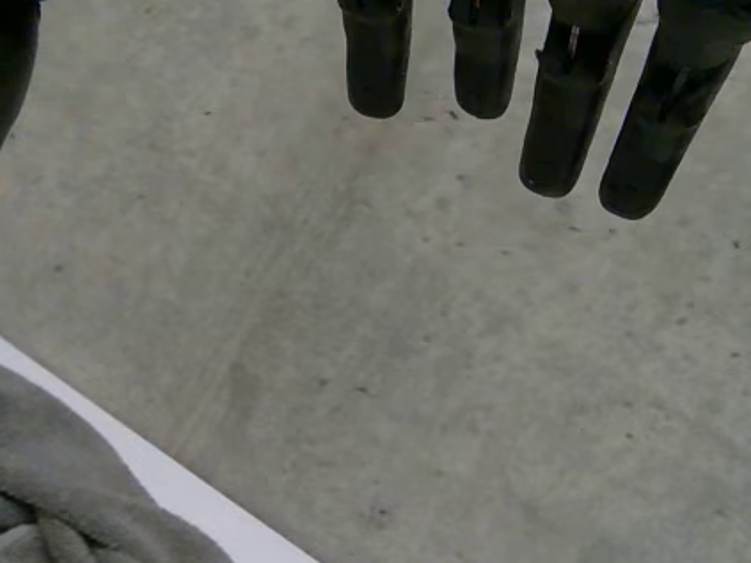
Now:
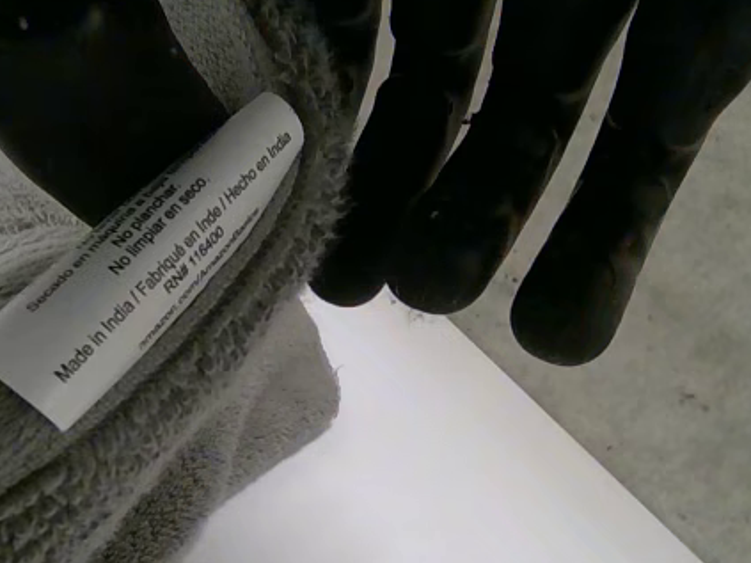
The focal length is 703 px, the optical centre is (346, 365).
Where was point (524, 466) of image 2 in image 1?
out of view
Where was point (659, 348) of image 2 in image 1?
out of view
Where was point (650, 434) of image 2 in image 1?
out of view
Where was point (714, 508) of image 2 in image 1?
out of view
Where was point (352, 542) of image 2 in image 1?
out of view
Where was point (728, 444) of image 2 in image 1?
out of view
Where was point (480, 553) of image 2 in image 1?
out of view
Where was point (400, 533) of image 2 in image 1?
out of view
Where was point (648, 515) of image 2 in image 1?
out of view
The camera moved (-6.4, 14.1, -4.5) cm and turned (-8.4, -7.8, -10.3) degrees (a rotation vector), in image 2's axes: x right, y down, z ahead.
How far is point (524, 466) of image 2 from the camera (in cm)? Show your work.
In image 1: out of view, so can't triangulate
Estimated depth ≈ 55.2 cm
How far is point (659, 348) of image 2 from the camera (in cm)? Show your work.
In image 1: out of view, so can't triangulate
Estimated depth ≈ 67.4 cm
